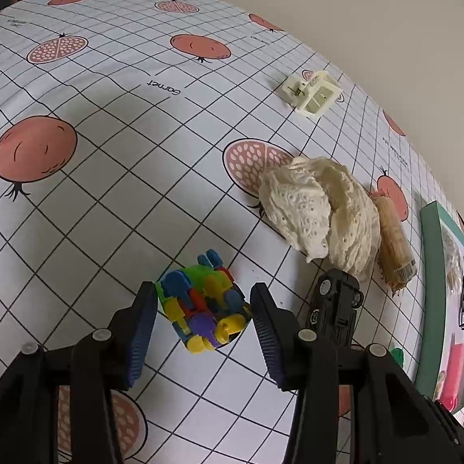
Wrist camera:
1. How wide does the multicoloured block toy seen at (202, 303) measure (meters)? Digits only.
0.035
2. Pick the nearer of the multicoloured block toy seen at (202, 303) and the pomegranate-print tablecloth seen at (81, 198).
multicoloured block toy
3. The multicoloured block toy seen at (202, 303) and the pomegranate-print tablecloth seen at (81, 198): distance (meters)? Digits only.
0.095
